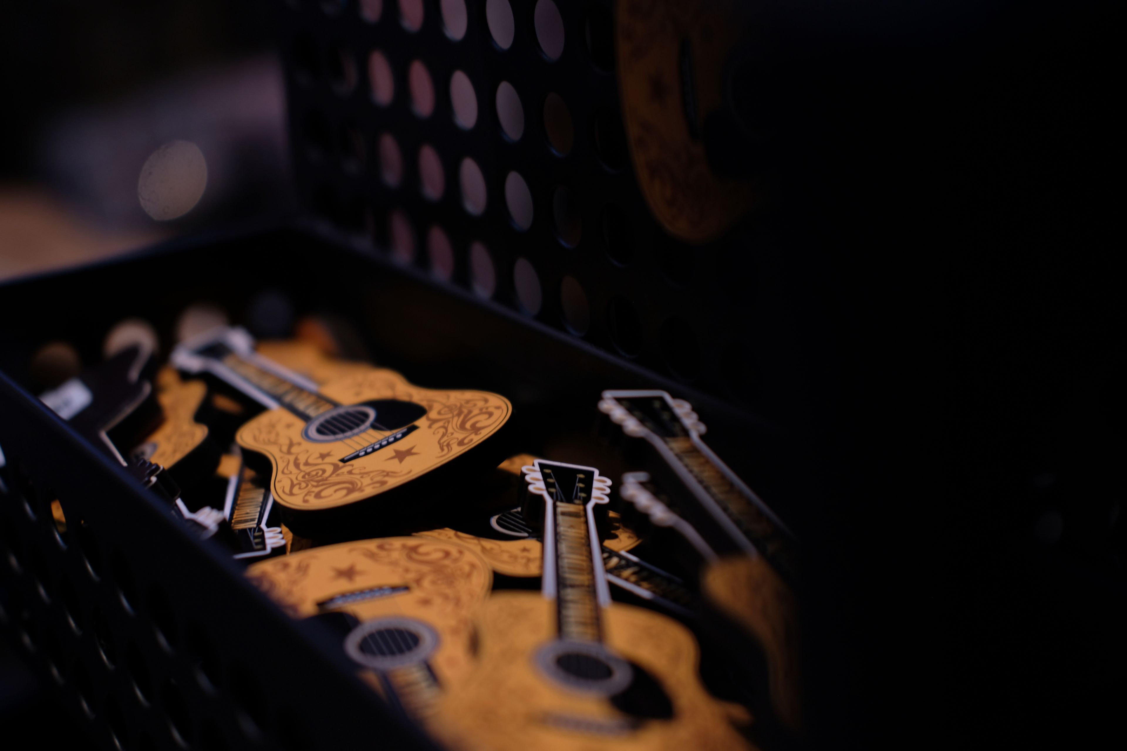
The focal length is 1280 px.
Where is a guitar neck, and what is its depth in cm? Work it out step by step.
Position in the image: (574, 551)
Endpoints: (565, 465), (583, 641)
Size in pixels = √((583 − 565)² + (641 − 465)²) = 177 px
True size ≈ 2.4 cm
Depth = focal length × true size / size in pixels = 1280 × 2.4 / 177 = 17.4 cm
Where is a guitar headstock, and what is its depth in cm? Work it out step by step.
Position in the image: (650, 413)
Endpoints: (598, 402), (707, 429)
Size in pixels = √((707 − 598)² + (429 − 402)²) = 112 px
True size ≈ 1.6 cm
Depth = focal length × true size / size in pixels = 1280 × 1.6 / 112 = 18.3 cm
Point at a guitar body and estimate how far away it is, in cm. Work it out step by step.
Position in the image: (384, 464)
Endpoints: (242, 446), (511, 408)
Size in pixels = √((511 − 242)² + (446 − 408)²) = 272 px
True size ≈ 4.2 cm
Depth = focal length × true size / size in pixels = 1280 × 4.2 / 272 = 19.8 cm
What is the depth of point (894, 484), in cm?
12.4
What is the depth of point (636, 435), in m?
0.173
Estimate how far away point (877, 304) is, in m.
0.120
